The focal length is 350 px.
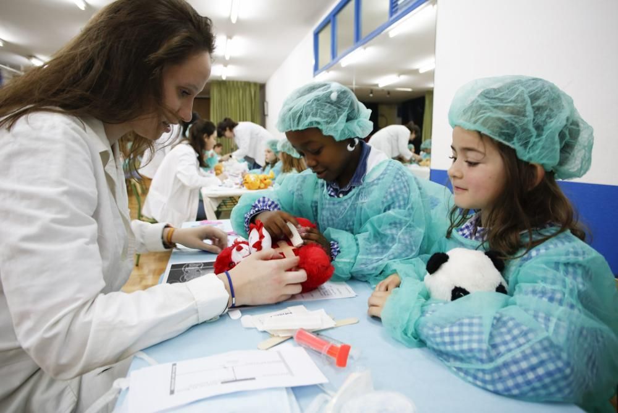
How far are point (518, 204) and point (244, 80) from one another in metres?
10.5

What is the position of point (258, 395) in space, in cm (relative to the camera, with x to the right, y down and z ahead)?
(-9, 32, 59)

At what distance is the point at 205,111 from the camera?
11.7 meters

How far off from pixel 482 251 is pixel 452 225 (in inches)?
8.5

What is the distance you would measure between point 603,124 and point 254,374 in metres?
1.59

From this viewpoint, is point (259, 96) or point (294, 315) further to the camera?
point (259, 96)

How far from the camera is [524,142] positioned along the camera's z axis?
799 mm

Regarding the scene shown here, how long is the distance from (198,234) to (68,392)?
29.2 inches

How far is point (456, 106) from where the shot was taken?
0.89m

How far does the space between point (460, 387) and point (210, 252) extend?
1082mm

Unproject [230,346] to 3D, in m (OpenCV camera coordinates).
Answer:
(-0.17, 0.30, 0.74)

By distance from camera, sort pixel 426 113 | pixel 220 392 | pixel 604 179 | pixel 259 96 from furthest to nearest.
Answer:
pixel 259 96 > pixel 426 113 > pixel 604 179 > pixel 220 392

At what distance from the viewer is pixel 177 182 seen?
11.5ft

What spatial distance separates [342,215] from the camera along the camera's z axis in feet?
4.31

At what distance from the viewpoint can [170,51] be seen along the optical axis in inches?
33.8

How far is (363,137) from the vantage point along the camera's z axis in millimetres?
1381

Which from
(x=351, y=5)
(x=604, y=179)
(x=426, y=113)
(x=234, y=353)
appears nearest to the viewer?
(x=234, y=353)

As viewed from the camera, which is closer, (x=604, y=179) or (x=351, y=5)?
(x=604, y=179)

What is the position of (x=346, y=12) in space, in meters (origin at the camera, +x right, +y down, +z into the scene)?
(0.46, -2.40, 4.31)

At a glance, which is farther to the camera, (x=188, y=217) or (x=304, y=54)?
(x=304, y=54)

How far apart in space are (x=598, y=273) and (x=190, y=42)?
108cm

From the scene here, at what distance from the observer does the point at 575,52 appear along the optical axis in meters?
1.47

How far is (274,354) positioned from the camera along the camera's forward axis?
70cm
